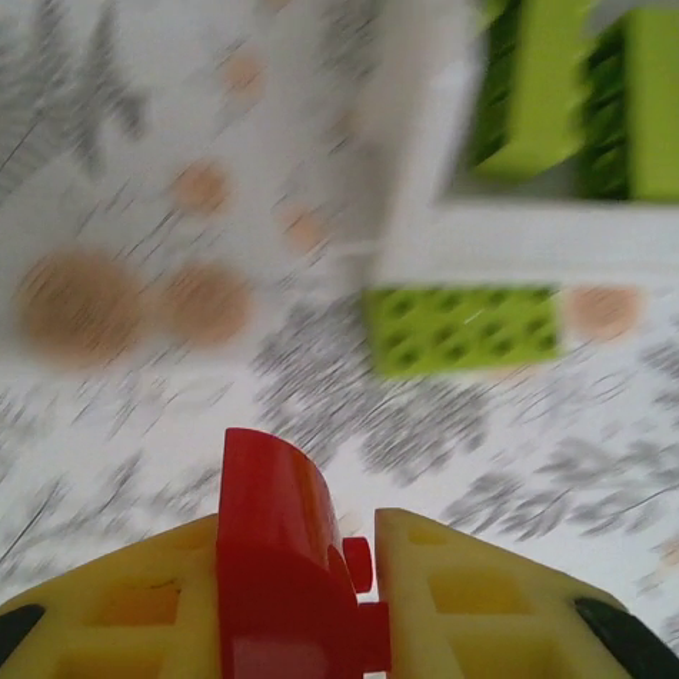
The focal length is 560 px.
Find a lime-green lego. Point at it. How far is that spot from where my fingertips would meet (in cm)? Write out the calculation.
Where the fingertips would meet: pixel (308, 540), depth ≈ 9.4 cm
Lime-green lego: pixel (425, 329), depth ≈ 17.7 cm
Forward = object depth − fingertip depth = 17.7 − 9.4 = 8.3 cm
Right of the fingertips ≈ 3.9 cm
Down from the fingertips ≈ -3.7 cm
Distance = √(forward² + right² + down²) = √(8.3² + 3.9² + (-3.7)²) = 9.9 cm
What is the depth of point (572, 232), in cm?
16.2
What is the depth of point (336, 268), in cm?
19.5
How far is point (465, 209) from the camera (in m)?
0.153
